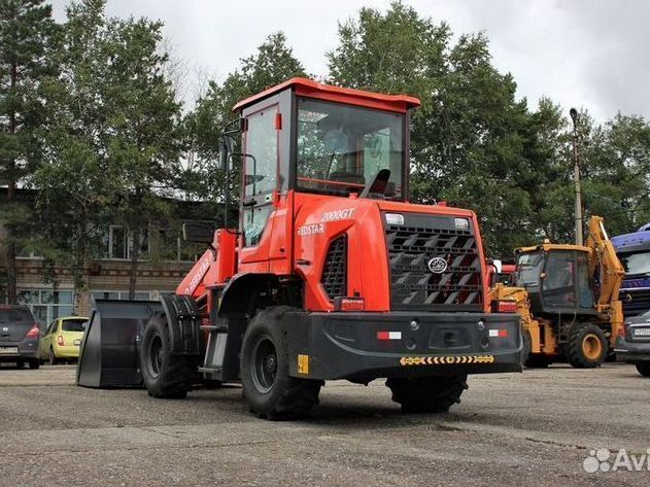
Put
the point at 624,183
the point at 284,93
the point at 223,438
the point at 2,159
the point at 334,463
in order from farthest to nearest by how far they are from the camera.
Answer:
the point at 624,183 → the point at 2,159 → the point at 284,93 → the point at 223,438 → the point at 334,463

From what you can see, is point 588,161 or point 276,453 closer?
point 276,453

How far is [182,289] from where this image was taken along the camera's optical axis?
11702mm

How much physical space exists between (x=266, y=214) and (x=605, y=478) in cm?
503

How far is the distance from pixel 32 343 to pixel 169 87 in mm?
17188

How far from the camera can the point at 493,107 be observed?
127ft

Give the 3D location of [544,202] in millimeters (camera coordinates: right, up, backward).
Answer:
(11630, 2185, -42490)

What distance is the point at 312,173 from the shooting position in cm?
912

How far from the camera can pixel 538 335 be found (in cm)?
1995

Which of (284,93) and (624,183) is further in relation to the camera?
(624,183)

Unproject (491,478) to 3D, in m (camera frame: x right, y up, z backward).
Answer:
(1.16, -1.63, -5.57)

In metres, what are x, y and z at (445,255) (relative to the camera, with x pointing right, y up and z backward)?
(1.27, -0.13, -8.47)

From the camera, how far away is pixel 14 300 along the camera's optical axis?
35.6 meters

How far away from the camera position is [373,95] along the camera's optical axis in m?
9.64

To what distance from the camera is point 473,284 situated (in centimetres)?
861

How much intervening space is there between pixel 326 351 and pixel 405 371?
0.82m

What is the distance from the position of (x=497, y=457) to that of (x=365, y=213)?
2.83 m

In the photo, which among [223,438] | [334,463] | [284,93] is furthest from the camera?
[284,93]

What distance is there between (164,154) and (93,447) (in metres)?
28.2

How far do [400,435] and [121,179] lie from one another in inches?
999

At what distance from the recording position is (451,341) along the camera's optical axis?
813 cm

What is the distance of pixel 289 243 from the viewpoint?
8.78m

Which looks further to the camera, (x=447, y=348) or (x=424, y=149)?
(x=424, y=149)
